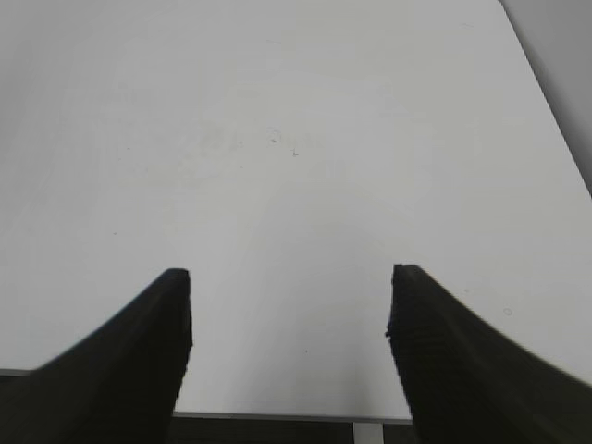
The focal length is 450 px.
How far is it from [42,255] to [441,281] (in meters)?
0.332

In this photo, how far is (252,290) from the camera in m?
0.370

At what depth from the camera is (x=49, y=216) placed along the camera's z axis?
0.396 m

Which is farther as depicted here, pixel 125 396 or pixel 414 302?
pixel 414 302

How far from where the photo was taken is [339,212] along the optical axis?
42.4 cm

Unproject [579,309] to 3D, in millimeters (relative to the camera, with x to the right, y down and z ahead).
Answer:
(234, 87, 381)

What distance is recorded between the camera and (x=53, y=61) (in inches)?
20.48

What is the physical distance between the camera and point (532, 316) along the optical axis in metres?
0.373

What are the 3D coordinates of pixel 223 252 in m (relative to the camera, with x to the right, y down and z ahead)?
(-0.064, 0.041, 0.389)

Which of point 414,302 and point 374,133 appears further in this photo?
point 374,133

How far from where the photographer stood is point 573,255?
41.3 cm

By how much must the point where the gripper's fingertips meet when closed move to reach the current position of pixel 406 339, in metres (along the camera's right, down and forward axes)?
(0.027, 0.006, -0.013)

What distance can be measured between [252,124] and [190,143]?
6.9cm

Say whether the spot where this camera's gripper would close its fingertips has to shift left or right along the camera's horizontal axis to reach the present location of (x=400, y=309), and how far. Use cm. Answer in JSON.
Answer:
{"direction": "right", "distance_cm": 2.6}

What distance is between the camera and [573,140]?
0.528 meters

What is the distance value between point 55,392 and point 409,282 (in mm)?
73

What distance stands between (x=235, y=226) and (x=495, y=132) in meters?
0.308

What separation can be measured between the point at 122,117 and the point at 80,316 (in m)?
0.219

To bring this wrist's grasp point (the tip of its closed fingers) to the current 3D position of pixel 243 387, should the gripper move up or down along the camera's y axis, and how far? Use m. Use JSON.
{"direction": "down", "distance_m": 0.104}

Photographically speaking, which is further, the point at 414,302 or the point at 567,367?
the point at 567,367

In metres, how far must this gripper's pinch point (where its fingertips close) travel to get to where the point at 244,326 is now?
0.244

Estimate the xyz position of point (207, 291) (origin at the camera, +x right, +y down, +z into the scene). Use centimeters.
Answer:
(-7.3, 7.0, 36.6)

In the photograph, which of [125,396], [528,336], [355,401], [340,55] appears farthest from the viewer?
[340,55]

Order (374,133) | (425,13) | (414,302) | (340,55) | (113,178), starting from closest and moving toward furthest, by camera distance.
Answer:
(414,302) < (113,178) < (374,133) < (340,55) < (425,13)

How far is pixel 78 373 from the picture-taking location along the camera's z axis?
7.3 cm

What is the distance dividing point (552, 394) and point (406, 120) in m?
0.465

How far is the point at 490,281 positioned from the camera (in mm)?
390
